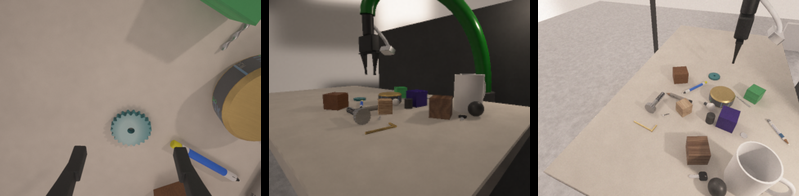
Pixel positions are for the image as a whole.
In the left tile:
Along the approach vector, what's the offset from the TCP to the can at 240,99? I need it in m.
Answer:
0.062 m ahead.
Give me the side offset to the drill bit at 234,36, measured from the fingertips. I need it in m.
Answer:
0.096 m right.
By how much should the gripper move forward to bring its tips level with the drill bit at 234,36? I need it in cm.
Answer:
Around 9.5 cm to go.
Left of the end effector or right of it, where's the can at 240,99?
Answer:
Easy: right.
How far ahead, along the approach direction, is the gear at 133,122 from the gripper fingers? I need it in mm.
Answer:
Approx. 89 mm.
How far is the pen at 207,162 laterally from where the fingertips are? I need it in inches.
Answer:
Maybe 3.9 in right.
